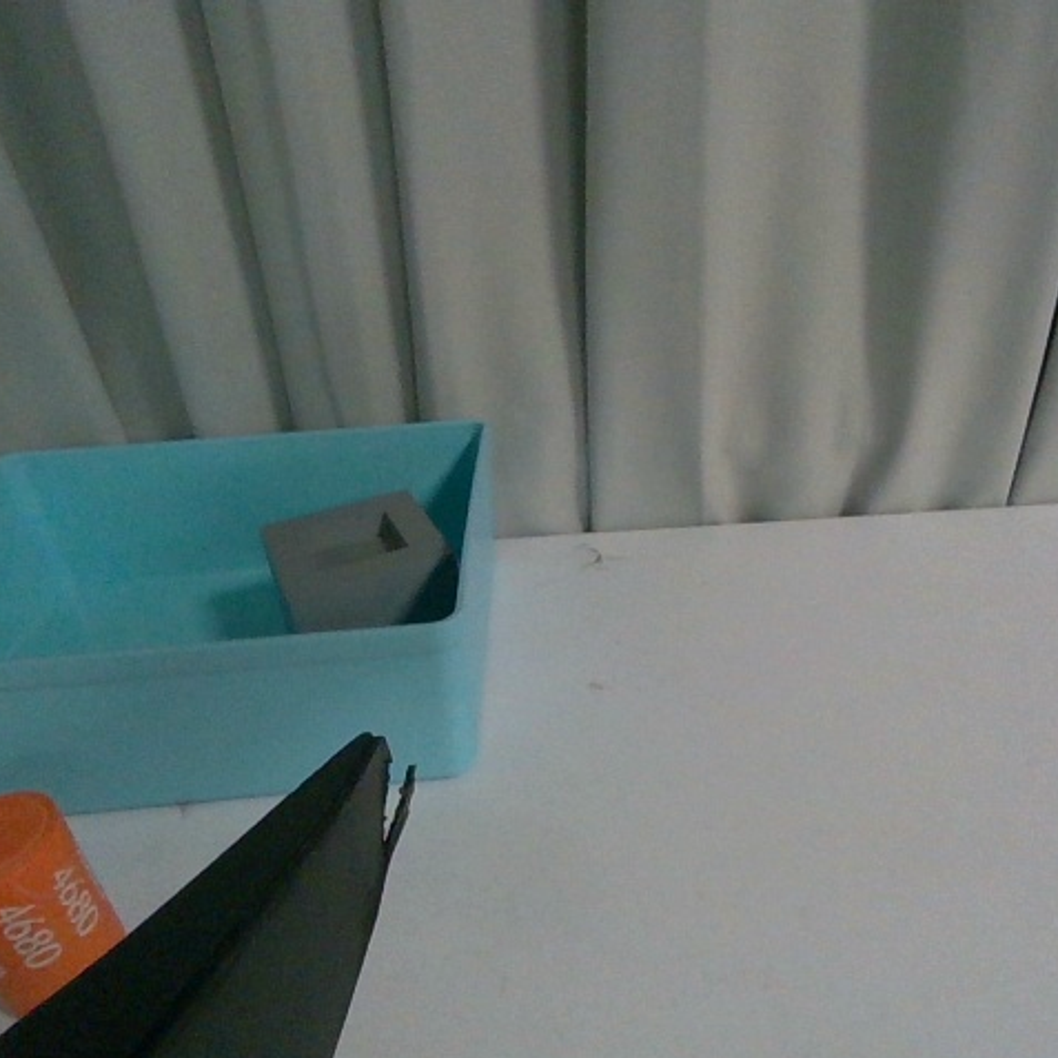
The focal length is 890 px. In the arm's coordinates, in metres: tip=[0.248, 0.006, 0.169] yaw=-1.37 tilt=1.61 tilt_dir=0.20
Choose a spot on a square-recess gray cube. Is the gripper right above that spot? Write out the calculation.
Square-recess gray cube: pixel (369, 564)
Going straight down, the gripper lands: below the image
Offset right in the image ≈ -0.159 m
Offset up in the image ≈ 0.334 m
Image right, in the arm's axes = (cos(yaw), sin(yaw)) = (cos(-1.37), sin(-1.37)) = (0.199, -0.980)
Image up, in the arm's axes = (-sin(yaw), cos(yaw)) = (0.980, 0.199)
Move = offset right × image right + offset up × image up = -0.159 × (0.199, -0.980) + 0.334 × (0.980, 0.199) = (0.296, 0.222) m
New position = tip + move = (0.248, 0.006) + (0.296, 0.222) = (0.544, 0.228) m
Length of the move = √(0.296² + 0.222²) = 0.370 m
Lined up (within 0.02 m)? 0.370 ≥ 0.02, so no
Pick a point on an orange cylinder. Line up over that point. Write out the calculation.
Orange cylinder: pixel (25, 908)
Going straight down, the gripper lands: below the image
Offset right in the image ≈ -0.238 m
Offset up in the image ≈ 0.140 m
Image right, in the arm's axes = (cos(yaw), sin(yaw)) = (cos(-1.37), sin(-1.37)) = (0.199, -0.980)
Image up, in the arm's axes = (-sin(yaw), cos(yaw)) = (0.980, 0.199)
Move = offset right × image right + offset up × image up = -0.238 × (0.199, -0.980) + 0.140 × (0.980, 0.199) = (0.090, 0.261) m
New position = tip + move = (0.248, 0.006) + (0.090, 0.261) = (0.338, 0.267) m
Length of the move = √(0.090² + 0.261²) = 0.276 m
Lined up before the move (within 0.02 m)? 0.276 ≥ 0.02, so no
